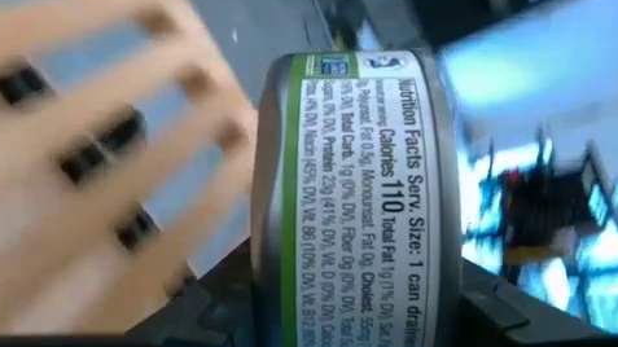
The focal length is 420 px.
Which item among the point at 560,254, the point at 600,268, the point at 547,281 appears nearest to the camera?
the point at 560,254

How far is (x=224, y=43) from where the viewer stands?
1.825m

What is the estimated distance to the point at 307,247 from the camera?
0.066 metres

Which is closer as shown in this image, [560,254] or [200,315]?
[200,315]

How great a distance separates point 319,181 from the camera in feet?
0.220

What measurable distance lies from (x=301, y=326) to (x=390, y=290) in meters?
0.016

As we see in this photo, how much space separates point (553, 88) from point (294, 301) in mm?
4601

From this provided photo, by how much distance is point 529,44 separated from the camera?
386.4 centimetres

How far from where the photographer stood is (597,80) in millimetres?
3827

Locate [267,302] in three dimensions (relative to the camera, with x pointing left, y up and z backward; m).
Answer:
(0.007, -0.021, -0.069)

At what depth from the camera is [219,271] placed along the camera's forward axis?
77 mm

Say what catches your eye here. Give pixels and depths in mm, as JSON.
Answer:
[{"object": "green-banded can", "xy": [353, 223], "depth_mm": 65}]

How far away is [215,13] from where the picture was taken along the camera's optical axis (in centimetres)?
182.7

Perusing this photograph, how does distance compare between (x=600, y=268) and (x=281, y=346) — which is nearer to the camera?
(x=281, y=346)

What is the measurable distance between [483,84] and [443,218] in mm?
4558

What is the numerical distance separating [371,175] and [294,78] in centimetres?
2.4

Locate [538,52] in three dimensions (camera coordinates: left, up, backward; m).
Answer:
(-2.055, 1.088, -3.868)

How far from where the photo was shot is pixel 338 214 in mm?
66
